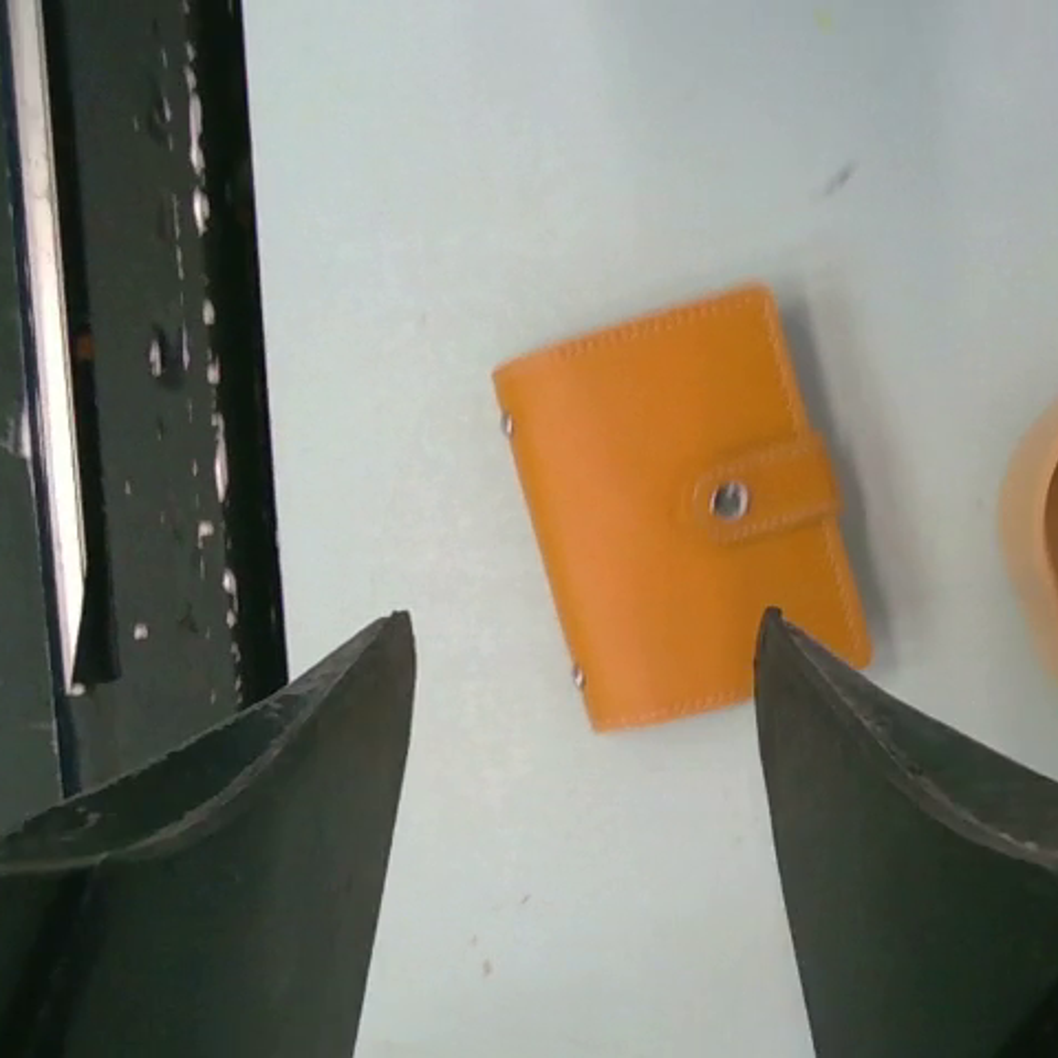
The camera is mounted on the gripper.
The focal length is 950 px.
Q: How wide is the orange-tan bifold card holder, so I know how far to open the claw? Report lengths in m. Number only.
A: 0.079
